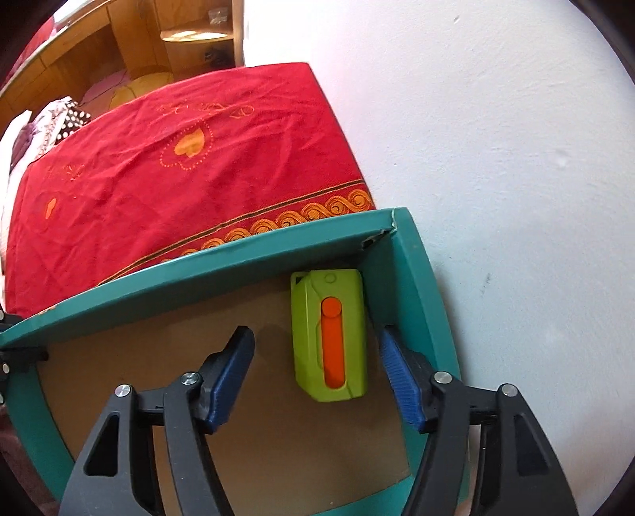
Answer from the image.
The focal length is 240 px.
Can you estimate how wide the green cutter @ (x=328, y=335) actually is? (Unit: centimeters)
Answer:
3.6
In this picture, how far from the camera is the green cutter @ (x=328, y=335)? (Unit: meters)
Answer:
0.114
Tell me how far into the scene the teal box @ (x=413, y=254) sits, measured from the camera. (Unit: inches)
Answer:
3.9
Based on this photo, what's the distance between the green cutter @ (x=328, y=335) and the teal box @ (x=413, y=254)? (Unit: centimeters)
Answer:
5.5
